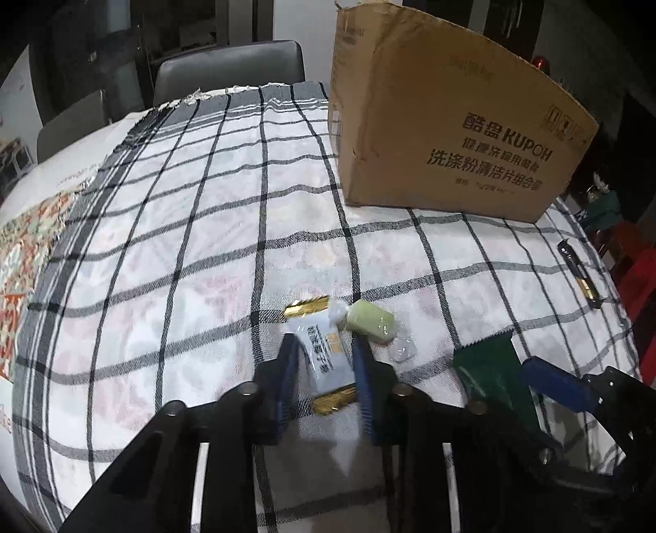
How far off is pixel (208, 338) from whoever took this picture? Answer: roughly 12.5 cm
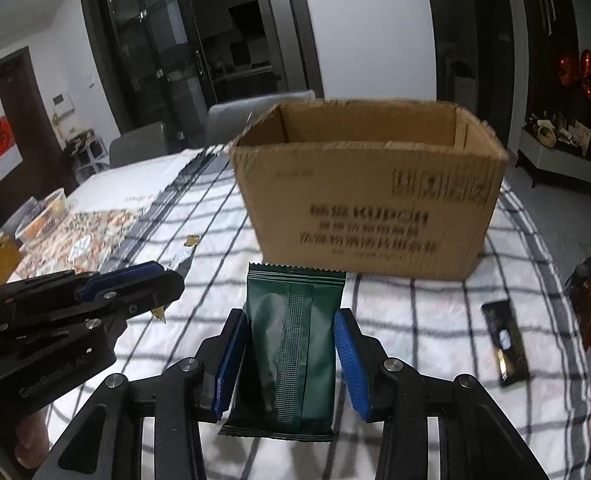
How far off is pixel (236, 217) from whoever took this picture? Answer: roughly 40.3 cm
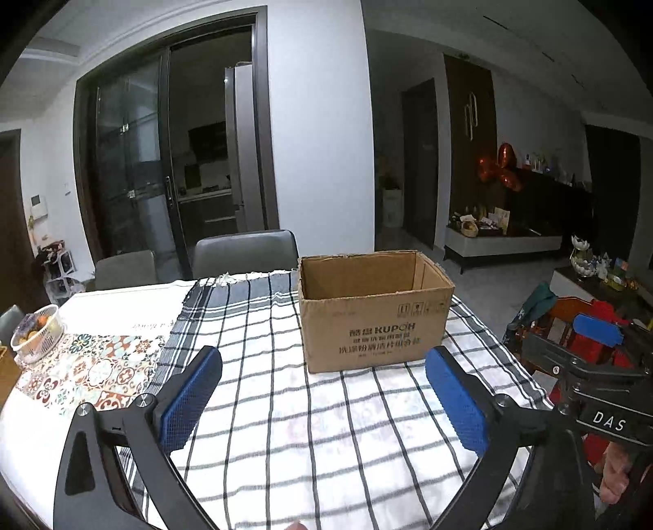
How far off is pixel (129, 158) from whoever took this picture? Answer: roughly 120.9 cm
